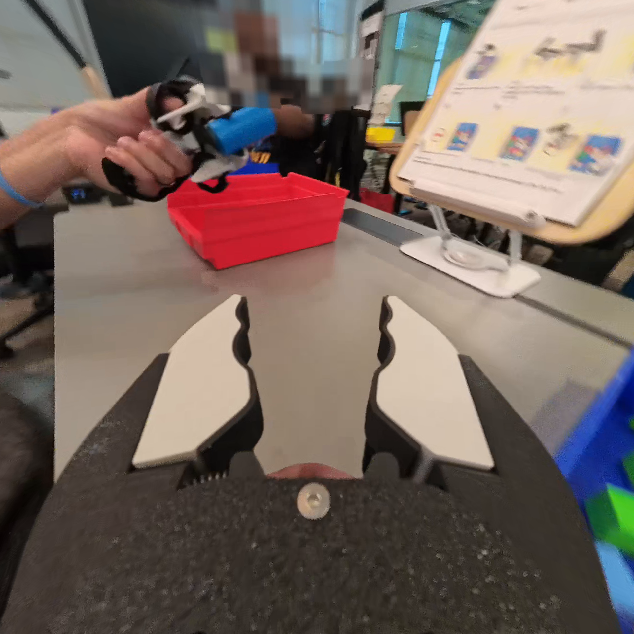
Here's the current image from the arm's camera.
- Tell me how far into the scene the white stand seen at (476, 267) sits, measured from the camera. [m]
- 0.499m
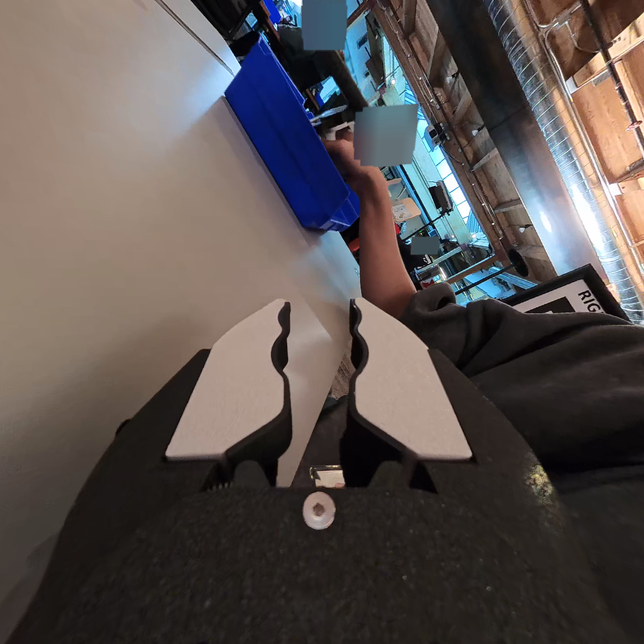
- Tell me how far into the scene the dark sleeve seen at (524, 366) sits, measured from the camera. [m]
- 0.344m
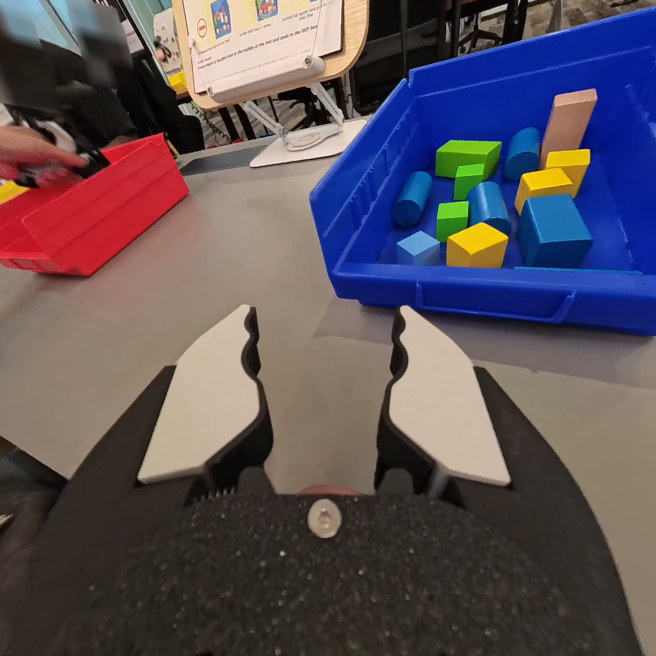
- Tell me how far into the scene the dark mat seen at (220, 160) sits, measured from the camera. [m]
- 0.688m
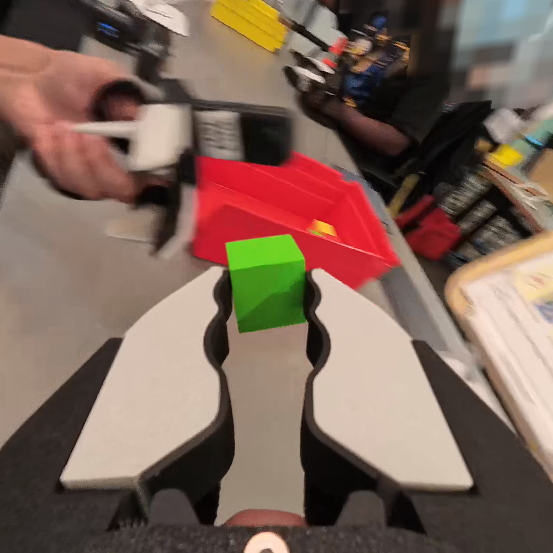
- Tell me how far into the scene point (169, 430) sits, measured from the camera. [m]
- 0.068m
